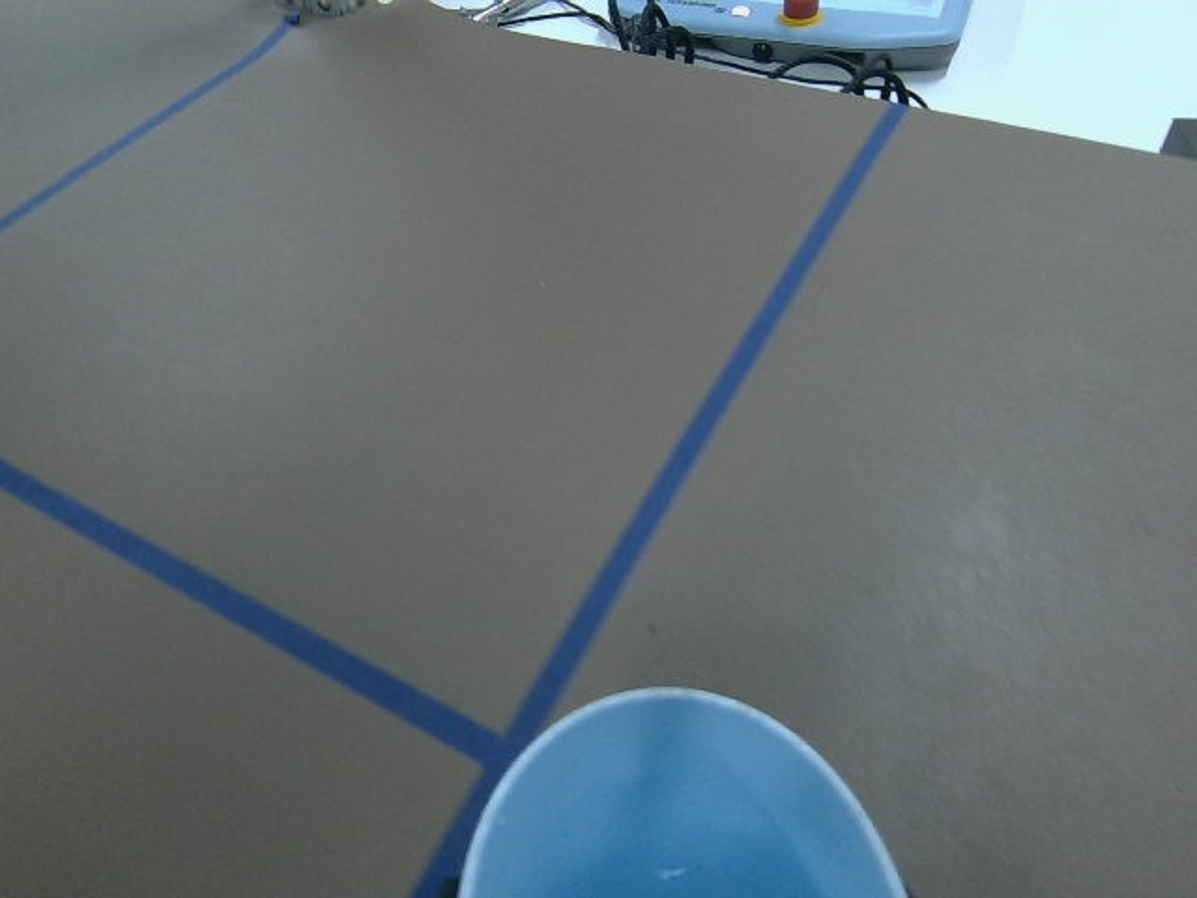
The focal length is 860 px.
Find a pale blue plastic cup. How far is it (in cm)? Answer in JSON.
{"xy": [663, 794], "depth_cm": 17.3}
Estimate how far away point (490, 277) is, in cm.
40.1
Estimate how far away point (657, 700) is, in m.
0.159
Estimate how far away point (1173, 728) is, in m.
0.247
